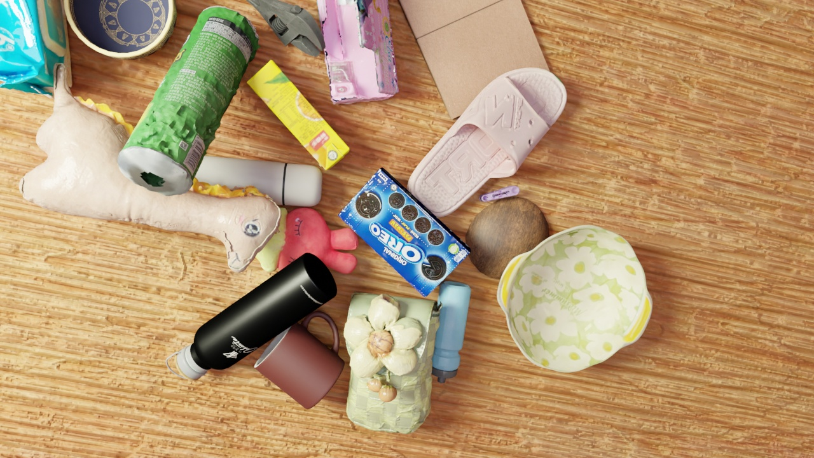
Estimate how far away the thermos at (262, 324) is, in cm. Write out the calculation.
Edges: (172, 373), (328, 268)
Physical size across the view ~ 22.3 cm
Apparent size = sqrt((328 - 172)**2 + (373 - 268)**2) = 188 px
Focal length ~ 580 px
Depth = focal length * physical size / apparent size = 580 * 22.3 / 188 = 68.8 cm
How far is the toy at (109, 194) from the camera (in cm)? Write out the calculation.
Edges: (39, 128), (251, 263)
Physical size across the view ~ 27.1 cm
Apparent size = sqrt((251 - 39)**2 + (263 - 128)**2) = 251 px
Depth = focal length * physical size / apparent size = 580 * 27.1 / 251 = 62.6 cm
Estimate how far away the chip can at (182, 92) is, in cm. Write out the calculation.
Edges: (235, 10), (145, 187)
Physical size across the view ~ 20.9 cm
Apparent size = sqrt((235 - 145)**2 + (187 - 10)**2) = 199 px
Depth = focal length * physical size / apparent size = 580 * 20.9 / 199 = 60.9 cm
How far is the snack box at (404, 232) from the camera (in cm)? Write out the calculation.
Edges: (360, 190), (448, 274)
Physical size across the view ~ 15.0 cm
Apparent size = sqrt((448 - 360)**2 + (274 - 190)**2) = 122 px
Depth = focal length * physical size / apparent size = 580 * 15.0 / 122 = 71.3 cm
